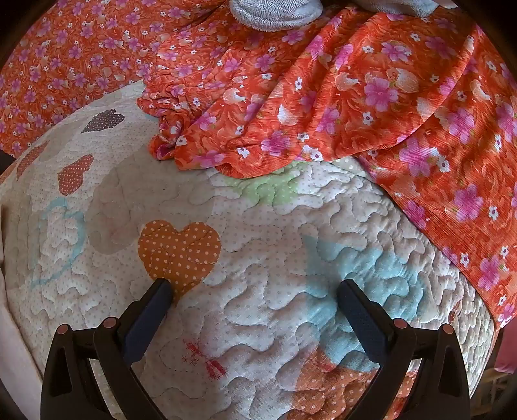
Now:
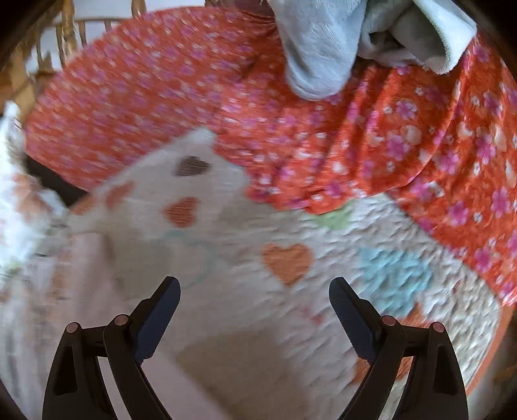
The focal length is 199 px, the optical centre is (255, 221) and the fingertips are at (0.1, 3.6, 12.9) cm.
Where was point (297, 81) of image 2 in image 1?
[241, 3]
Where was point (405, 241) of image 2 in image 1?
[384, 234]
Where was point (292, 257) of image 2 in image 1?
[186, 246]
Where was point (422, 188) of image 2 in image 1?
[417, 155]
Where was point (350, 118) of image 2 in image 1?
[311, 52]
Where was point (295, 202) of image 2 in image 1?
[209, 157]
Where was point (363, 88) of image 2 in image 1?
[334, 23]
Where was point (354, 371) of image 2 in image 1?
out of view
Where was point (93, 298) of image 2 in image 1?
out of view
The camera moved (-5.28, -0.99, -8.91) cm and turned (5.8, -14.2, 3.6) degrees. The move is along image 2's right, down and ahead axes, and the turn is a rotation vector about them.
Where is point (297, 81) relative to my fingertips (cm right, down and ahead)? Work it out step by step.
In image 1: (241, 3)
Lens distortion: too large to triangulate
Estimated depth ≈ 20.2 cm
Right of the camera ≈ 5.4 cm
Down from the camera ≈ -17.8 cm
From the fingertips = (right, down, depth) - fingertips = (5.4, -17.8, 20.2) - (0.1, 3.6, 12.9) = (5.3, -21.4, 7.3) cm
If I closed now, would that point be between the fingertips? no
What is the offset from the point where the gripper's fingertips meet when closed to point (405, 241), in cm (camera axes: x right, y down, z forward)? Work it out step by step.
In image 1: (384, 234)
Lens distortion: too large to triangulate
Estimated depth ≈ 18.7 cm
Right of the camera ≈ 18.0 cm
Down from the camera ≈ 2.4 cm
From the fingertips = (right, down, depth) - fingertips = (18.0, 2.4, 18.7) - (0.1, 3.6, 12.9) = (17.9, -1.2, 5.8) cm
If I closed now, would that point be between the fingertips? no
